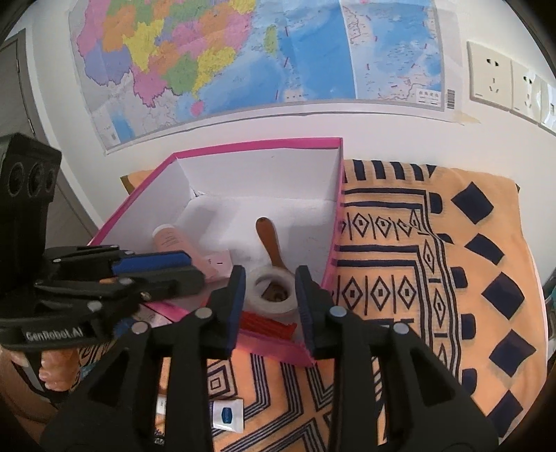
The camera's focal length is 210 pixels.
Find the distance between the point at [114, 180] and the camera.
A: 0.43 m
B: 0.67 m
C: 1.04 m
B
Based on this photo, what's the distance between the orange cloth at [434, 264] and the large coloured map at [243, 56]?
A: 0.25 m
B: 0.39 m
B
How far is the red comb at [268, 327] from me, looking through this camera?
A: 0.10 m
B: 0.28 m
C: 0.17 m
C
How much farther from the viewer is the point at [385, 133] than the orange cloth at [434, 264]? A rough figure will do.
0.06 m
